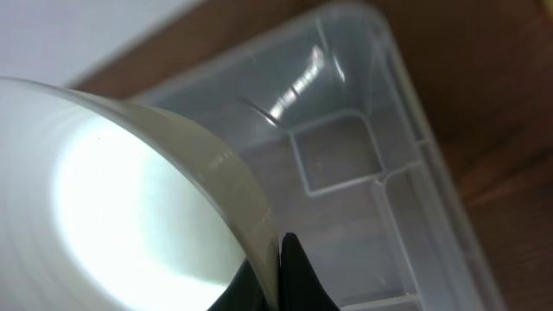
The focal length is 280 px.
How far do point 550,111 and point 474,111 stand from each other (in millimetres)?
50

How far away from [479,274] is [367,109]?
0.16 metres

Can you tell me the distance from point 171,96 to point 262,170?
133 mm

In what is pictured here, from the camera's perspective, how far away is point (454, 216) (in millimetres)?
231

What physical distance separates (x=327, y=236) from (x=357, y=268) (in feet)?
0.12

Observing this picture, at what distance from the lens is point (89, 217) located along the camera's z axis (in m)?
0.13

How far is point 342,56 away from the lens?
0.20 m

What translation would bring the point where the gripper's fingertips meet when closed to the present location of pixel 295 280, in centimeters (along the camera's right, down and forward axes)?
(0.5, -0.6, -3.1)

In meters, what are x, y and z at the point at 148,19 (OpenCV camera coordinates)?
(-0.163, -0.175, 0.361)

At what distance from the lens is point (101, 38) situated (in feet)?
1.16

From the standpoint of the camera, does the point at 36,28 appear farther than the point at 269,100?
Yes

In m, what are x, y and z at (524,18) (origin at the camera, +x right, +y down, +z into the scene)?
(0.212, -0.115, 0.236)

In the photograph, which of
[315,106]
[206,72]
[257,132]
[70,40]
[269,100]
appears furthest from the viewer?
[70,40]

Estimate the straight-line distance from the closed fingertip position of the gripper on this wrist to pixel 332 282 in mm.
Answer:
188

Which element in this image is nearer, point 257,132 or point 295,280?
point 295,280

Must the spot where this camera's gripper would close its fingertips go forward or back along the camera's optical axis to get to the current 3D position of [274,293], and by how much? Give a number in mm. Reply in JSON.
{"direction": "back", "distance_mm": 30}

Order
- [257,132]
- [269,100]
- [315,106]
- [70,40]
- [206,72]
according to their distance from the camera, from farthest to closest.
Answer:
[70,40] > [257,132] > [315,106] > [269,100] > [206,72]

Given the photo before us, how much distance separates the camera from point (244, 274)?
0.07 m

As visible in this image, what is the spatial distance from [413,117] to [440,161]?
46mm

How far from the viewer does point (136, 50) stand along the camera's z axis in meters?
0.40

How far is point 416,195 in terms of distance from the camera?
24.3 cm

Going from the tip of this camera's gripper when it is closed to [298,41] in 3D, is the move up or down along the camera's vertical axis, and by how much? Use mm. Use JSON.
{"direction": "up", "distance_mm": 104}

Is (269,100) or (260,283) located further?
(269,100)

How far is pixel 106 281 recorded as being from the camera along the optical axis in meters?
0.14

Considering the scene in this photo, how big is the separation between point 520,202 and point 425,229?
0.236 feet

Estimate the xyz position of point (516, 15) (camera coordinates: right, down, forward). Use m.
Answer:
(0.208, -0.119, 0.239)

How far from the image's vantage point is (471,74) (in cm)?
24.4
